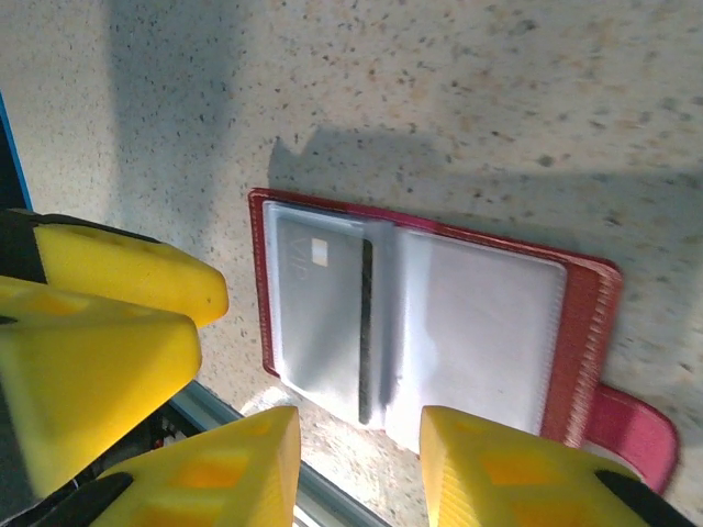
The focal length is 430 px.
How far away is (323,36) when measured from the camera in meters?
0.161

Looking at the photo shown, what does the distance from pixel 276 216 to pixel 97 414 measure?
4.66 inches

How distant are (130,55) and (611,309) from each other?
284 millimetres

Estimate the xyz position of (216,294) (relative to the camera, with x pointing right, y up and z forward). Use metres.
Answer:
(-0.046, -0.009, 0.146)

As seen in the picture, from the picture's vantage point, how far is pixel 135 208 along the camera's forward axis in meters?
0.311

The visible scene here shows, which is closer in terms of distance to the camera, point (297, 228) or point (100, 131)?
point (297, 228)

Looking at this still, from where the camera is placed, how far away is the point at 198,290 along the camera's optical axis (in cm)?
14.5

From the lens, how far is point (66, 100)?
0.340 m

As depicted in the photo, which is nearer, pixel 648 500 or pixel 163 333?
pixel 648 500

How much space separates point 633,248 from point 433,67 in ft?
0.263

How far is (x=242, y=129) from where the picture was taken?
207 mm

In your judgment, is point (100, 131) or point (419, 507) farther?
point (100, 131)

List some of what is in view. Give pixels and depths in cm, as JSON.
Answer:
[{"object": "card holder", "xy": [587, 329], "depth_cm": 12.0}]

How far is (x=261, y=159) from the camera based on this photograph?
0.204 meters

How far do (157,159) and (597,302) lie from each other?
256 mm

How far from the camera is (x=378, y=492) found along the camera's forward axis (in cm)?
21.9

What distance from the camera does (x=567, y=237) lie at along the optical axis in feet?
0.407

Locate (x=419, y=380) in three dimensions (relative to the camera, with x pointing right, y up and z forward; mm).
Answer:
(26, -44, 167)
